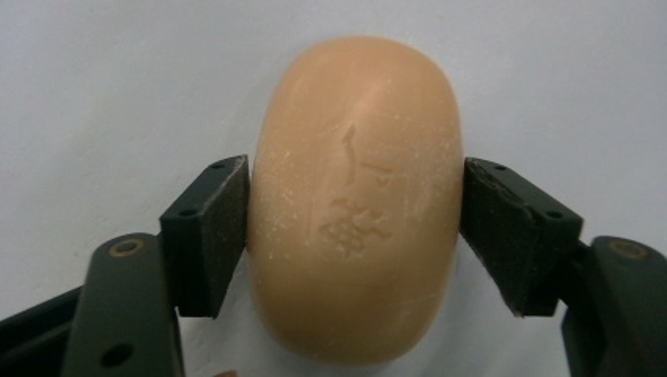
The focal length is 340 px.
Could you work out the distance between point <568, 220> and point <521, 159> (cm)? Roughly is fine. Answer in JSON.
=> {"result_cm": 5}
Could you work out the distance between point <471, 71> and point <134, 87> (cm)? Roughly is fine. Answer in JSON.
=> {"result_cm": 11}
Could you work out the distance between point <176, 71> and point <535, 19> (cm)? Roughly is fine. Answer in JSON.
=> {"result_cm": 13}
Give the depth of point <568, 220> relative to the camera. Report lengths in cm. Roughly is fine. Answer in JSON.
=> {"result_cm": 7}
i need the depth for point <535, 19>
Report lengths in cm. Roughly is fine. Answer in JSON.
=> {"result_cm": 12}
